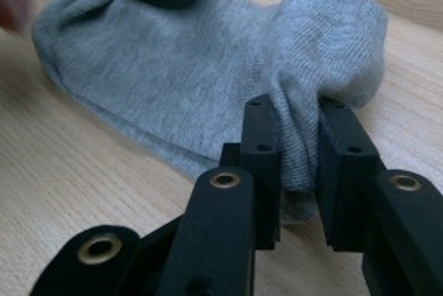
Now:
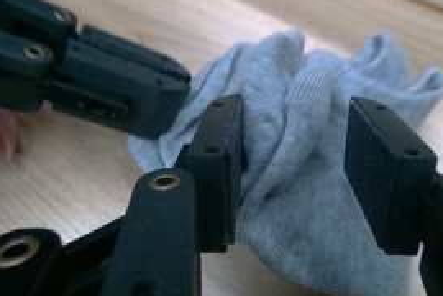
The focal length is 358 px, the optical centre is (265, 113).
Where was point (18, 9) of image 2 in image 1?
moved
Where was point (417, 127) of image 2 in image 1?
hidden
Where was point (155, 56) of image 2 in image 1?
moved
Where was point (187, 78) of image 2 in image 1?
moved
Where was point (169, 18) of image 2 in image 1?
out of view
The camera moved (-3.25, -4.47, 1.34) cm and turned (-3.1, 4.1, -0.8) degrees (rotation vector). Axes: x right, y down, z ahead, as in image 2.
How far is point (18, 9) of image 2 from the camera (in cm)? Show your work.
In image 1: it moved, so can't triangulate
Depth by eye: about 11.5 cm
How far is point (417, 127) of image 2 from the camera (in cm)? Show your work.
In image 1: hidden, so can't triangulate
Depth by eye: about 13.3 cm
